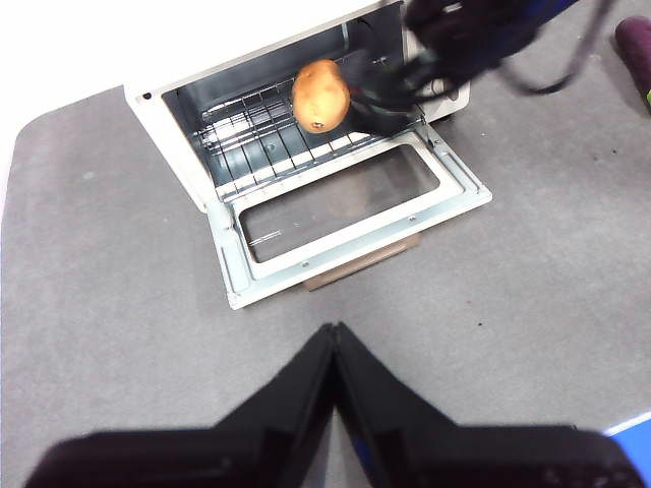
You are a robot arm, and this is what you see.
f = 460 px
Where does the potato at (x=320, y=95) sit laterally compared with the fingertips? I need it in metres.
Left by 0.014 meters.
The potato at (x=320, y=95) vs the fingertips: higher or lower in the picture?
Higher.
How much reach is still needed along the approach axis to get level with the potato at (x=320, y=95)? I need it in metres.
Roughly 0.399 meters.
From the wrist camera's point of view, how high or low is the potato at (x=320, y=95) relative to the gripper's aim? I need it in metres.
Up by 0.049 meters.
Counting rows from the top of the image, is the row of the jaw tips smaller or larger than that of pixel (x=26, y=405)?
Smaller.
